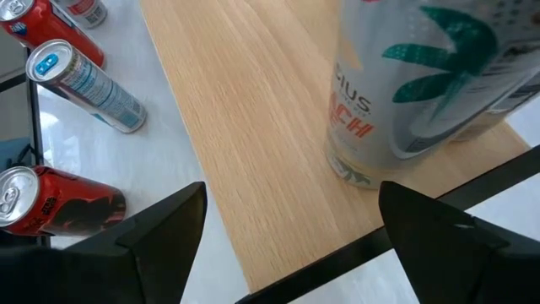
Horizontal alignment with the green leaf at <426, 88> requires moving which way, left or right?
Right.
